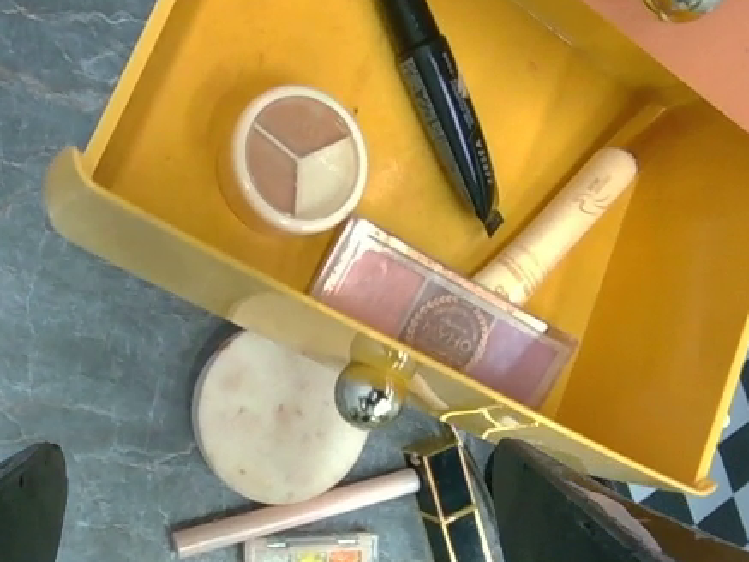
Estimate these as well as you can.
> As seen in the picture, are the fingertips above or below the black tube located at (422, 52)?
In the picture, the fingertips are below the black tube located at (422, 52).
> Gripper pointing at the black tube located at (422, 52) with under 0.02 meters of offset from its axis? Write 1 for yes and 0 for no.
0
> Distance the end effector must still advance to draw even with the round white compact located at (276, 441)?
I'd say 0.118 meters.
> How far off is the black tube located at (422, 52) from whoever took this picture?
It's 0.261 meters away.
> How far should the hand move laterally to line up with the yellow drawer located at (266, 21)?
About 0.003 meters to the left, I think.
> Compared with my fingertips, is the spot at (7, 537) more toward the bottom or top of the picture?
The spot at (7, 537) is nearer the bottom of the picture than the fingertips.
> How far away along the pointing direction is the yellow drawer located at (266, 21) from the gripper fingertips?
The yellow drawer located at (266, 21) is 0.176 meters ahead.
